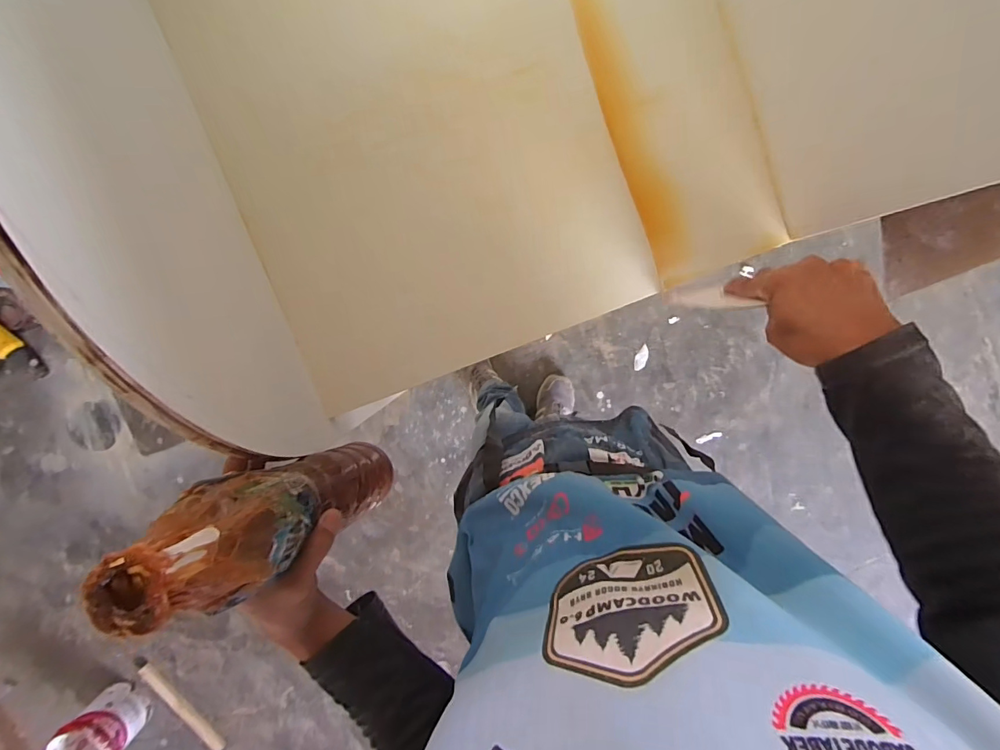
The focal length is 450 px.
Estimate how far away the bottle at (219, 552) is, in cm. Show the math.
Opposite edges: (100, 631), (365, 442)
Real size ≈ 28.2 cm
Size in the image = √((365 − 100)² + (631 − 442)²) = 325 px
Distance from the camera = focal length × real size ÷ size in the image = 450 × 28.2 ÷ 325 = 39.0 cm
